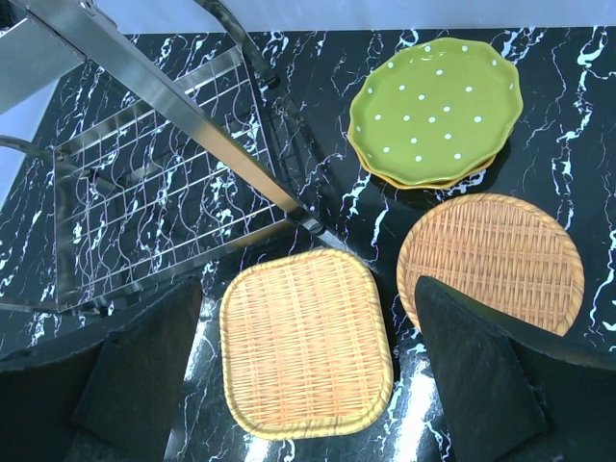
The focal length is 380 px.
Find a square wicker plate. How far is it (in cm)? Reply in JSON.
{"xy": [306, 360], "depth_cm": 43.4}
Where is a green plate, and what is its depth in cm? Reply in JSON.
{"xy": [439, 108], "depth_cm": 45.0}
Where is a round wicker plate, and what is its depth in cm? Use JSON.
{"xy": [493, 245], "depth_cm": 39.6}
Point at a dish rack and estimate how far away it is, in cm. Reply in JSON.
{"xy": [141, 217], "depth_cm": 61.2}
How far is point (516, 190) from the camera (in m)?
0.423
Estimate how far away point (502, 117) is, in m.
0.409
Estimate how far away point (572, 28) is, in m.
0.449
